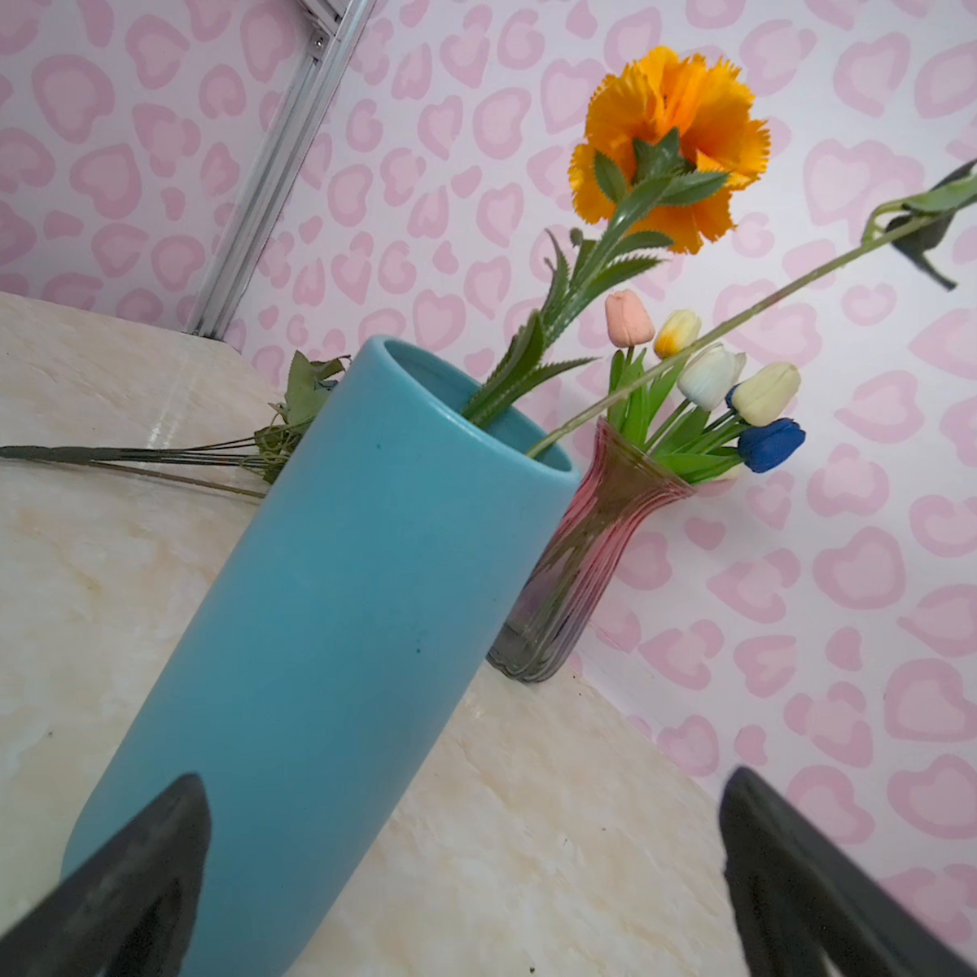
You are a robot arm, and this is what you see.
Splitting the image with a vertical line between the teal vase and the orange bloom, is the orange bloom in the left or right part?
right

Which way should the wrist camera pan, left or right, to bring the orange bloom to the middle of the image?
right

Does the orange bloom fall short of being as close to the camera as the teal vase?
yes

